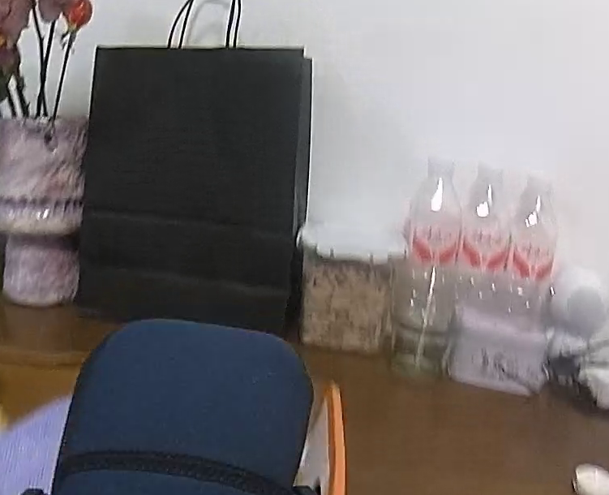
Query: I need to know: is point (332, 239) over 100cm from the camera?
Result: no
Query: I need to know which is nearer the camera, point (135, 17) or point (81, 334).
Result: point (81, 334)
Query: What is the distance between point (332, 239) and point (165, 356), measured point to point? Use centimetres.
Result: about 53.1cm
Query: Calculate the distance from point (65, 462) to point (465, 225). Use centimetres.
Result: about 63.6cm
Query: Depth comparison between point (65, 462) and point (465, 225): which is farther?
Result: point (465, 225)
Query: Find the distance between point (135, 17) and point (81, 334). Use centimetres.
Result: about 42.2cm
Query: Say how much deeper point (460, 101) sits than point (165, 356). Use centimetres.
Result: about 57.3cm
